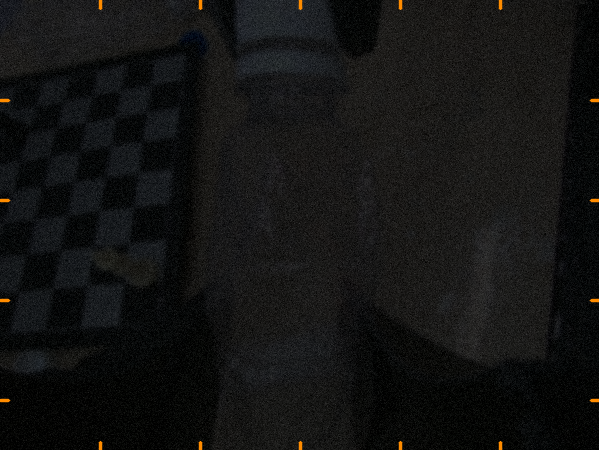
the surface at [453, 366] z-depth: 2.6 inches
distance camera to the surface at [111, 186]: 13.7 inches
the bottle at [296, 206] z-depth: 3.5 inches
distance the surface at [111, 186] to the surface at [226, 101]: 5.6 inches
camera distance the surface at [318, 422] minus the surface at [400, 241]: -8.2 inches
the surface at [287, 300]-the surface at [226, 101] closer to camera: the surface at [287, 300]
